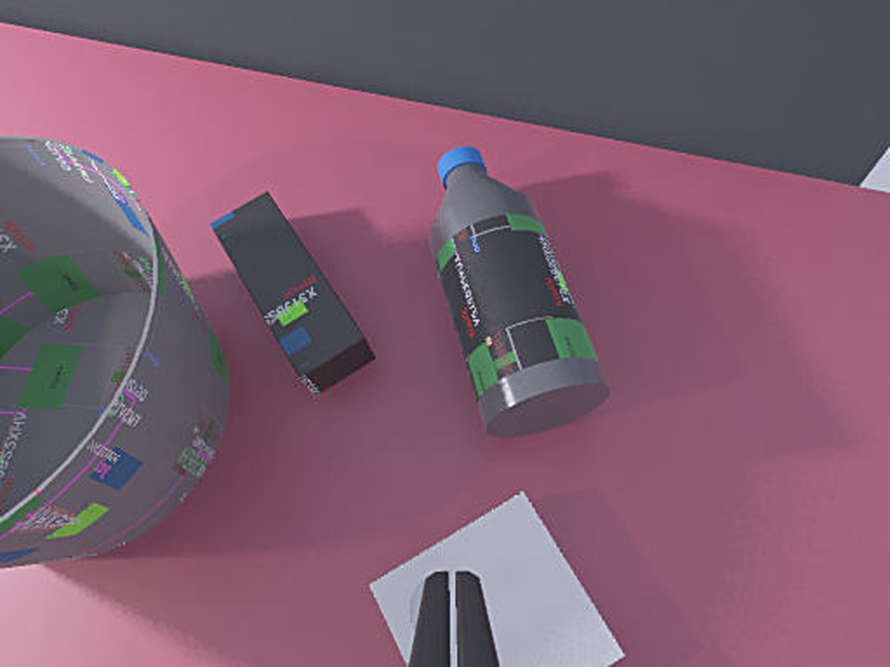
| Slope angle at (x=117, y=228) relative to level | 80° |
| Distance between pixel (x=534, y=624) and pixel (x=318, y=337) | 19.4 cm |
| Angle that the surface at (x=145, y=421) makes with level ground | 81° |
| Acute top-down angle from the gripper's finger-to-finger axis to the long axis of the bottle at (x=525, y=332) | 76° |
